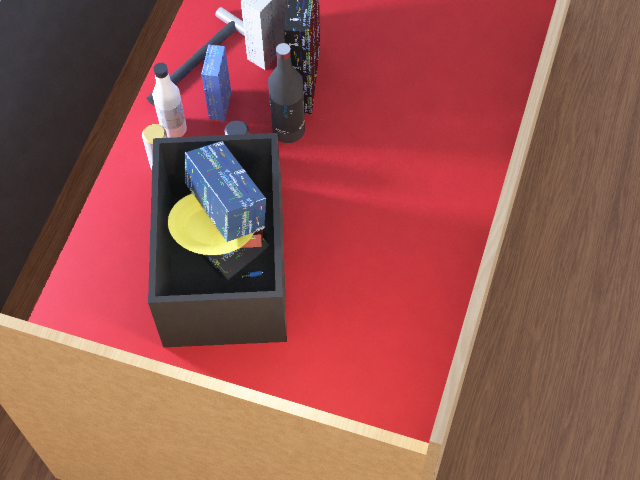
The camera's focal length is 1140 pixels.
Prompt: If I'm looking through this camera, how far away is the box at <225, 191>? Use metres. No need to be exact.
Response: 2.3

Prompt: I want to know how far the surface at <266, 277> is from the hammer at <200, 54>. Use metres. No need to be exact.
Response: 0.6

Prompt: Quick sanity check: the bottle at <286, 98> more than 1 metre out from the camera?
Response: Yes.

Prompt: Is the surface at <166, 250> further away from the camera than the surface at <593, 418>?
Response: No.

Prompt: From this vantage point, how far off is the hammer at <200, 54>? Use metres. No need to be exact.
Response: 2.7

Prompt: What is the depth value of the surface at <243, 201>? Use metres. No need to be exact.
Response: 2.2

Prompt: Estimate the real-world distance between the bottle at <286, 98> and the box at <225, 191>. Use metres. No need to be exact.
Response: 0.3

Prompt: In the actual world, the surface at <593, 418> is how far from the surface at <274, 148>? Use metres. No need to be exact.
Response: 1.2

